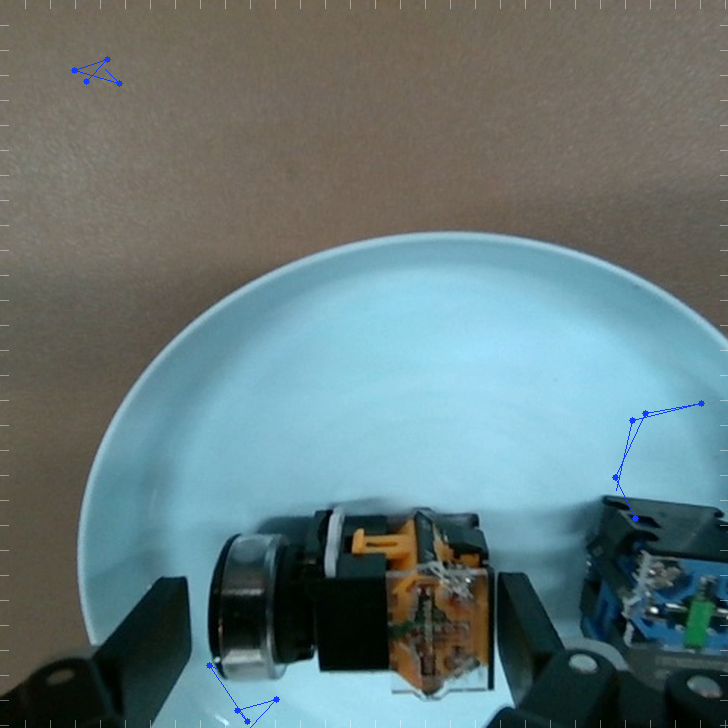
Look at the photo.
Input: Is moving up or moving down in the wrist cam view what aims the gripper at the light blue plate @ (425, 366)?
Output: up
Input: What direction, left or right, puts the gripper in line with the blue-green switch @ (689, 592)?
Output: right
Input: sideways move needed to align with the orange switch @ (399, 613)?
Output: 1.4 centimeters right
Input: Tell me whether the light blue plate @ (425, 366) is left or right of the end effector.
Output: right
